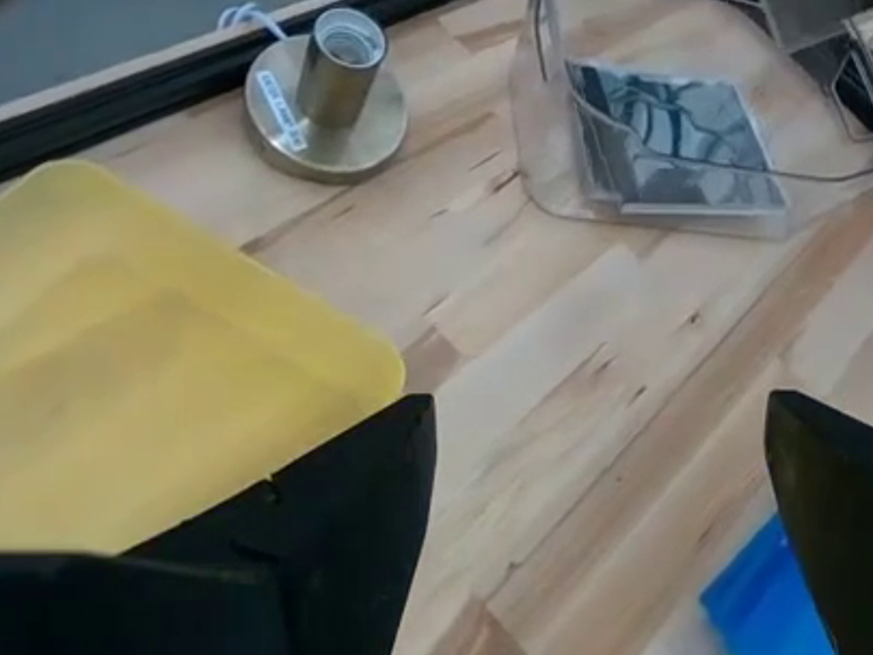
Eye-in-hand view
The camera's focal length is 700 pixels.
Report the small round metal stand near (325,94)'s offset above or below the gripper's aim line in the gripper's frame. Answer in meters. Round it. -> up by 0.03 m
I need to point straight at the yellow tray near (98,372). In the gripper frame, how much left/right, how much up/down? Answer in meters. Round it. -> left by 0.22 m, down by 0.09 m
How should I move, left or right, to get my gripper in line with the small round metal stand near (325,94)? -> left
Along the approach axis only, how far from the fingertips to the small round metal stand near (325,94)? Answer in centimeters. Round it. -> 31 cm
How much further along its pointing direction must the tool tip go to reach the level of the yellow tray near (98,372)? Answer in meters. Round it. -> 0.20 m
